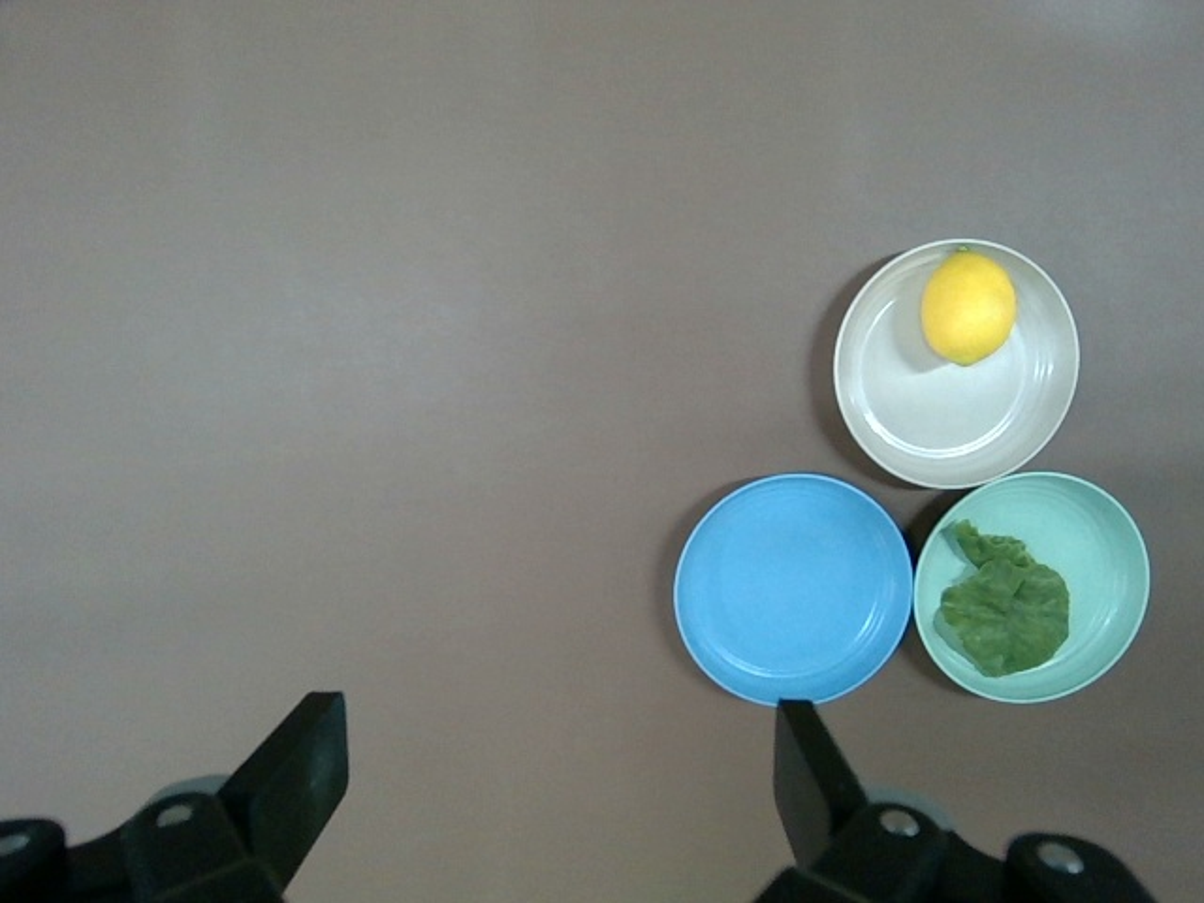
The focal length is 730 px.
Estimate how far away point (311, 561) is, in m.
0.618
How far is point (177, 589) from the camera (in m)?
0.621
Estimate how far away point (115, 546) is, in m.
0.617
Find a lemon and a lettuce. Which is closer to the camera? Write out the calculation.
Lemon: at (967, 309), depth ≈ 53.2 cm
Lettuce: at (1005, 604), depth ≈ 60.1 cm
Compare the depths: 53.2 < 60.1
Closer: lemon
